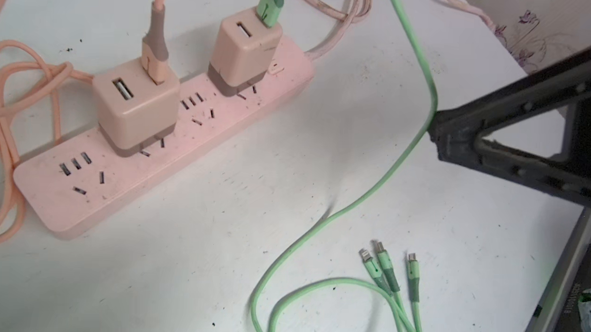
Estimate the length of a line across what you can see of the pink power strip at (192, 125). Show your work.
True size ≈ 22.7 cm
Edge pixels: (32, 208), (312, 64)
Size in the image = √((312 - 32)² + (208 - 64)²) = 315 px
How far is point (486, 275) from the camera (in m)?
0.30
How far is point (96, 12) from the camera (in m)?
0.25
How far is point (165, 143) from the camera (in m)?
0.21
